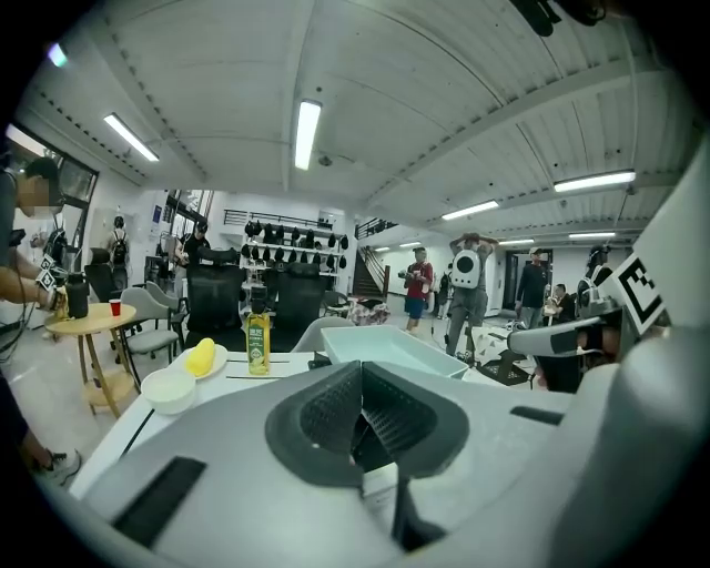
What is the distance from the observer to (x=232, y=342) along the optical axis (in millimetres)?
1034

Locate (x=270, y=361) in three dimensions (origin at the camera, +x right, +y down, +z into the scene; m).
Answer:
(-0.220, 0.201, 0.376)

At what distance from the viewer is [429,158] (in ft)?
6.308

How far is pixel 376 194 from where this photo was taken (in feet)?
10.810

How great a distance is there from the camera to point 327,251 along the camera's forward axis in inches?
118.85

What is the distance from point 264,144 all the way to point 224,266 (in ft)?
6.394

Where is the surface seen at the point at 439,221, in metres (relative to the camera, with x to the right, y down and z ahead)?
(2.111, -1.544, 3.869)

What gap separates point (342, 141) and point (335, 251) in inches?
72.52

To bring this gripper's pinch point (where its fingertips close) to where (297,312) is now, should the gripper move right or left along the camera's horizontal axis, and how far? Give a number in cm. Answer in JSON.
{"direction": "left", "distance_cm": 56.8}

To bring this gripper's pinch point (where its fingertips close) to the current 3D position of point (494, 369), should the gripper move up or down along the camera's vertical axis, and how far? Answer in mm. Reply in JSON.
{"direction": "down", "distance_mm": 629}

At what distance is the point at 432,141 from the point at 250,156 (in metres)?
2.730

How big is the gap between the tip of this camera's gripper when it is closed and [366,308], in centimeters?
198.8

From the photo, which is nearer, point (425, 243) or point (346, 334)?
point (346, 334)

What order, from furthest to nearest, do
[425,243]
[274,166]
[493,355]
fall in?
[425,243] → [274,166] → [493,355]

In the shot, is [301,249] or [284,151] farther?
[301,249]

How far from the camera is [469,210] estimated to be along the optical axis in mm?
2724

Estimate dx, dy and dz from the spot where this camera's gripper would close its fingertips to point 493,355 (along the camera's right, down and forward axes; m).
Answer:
(0.955, 0.467, 0.825)

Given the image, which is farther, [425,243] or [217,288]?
[425,243]

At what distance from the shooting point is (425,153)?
193.6 cm

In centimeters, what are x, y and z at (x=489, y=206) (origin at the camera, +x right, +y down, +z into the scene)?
(233.9, -132.3, 234.6)

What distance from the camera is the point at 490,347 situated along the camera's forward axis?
97.3 cm

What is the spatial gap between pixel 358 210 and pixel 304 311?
2.995 meters

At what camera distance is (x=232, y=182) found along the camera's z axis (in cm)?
269.3

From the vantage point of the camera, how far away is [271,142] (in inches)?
71.03

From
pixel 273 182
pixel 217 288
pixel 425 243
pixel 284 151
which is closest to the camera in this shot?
pixel 217 288

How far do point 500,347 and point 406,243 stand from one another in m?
4.273

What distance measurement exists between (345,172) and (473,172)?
2123mm
